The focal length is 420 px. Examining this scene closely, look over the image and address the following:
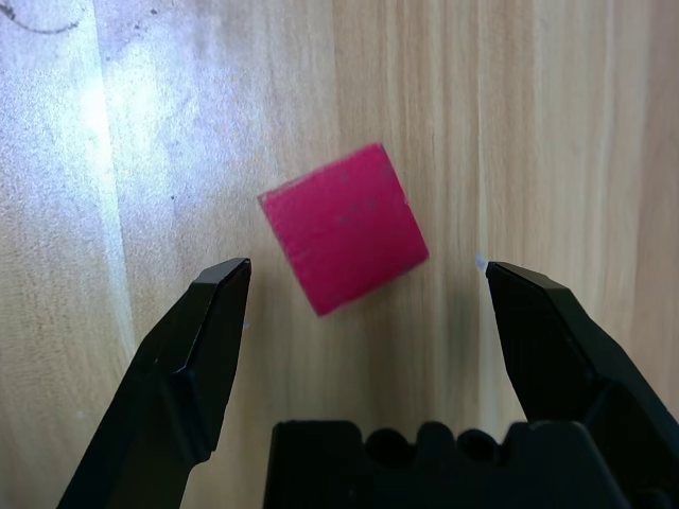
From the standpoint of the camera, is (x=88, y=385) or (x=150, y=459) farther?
(x=88, y=385)

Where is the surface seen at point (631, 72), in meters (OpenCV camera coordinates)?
(0.125, -0.076, 0.174)

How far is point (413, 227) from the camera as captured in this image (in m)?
0.163

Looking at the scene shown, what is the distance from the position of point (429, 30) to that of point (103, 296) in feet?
0.504

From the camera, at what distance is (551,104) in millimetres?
169

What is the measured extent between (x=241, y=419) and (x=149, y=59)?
13.5 cm

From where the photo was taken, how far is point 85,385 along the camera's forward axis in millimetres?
150

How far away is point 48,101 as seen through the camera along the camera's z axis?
5.34 inches

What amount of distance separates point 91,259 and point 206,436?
8.8cm

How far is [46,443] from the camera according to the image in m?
0.151

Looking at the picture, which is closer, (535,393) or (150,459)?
(150,459)

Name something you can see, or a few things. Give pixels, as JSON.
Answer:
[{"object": "red block", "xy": [344, 228]}]

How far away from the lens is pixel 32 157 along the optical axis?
0.137 m

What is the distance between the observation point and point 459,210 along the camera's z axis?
16.8 cm

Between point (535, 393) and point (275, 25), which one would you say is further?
point (275, 25)

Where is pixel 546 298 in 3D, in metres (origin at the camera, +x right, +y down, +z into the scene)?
(0.050, 0.011, 0.098)

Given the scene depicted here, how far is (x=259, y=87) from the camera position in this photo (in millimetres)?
147

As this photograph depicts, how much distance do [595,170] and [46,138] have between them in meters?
0.211
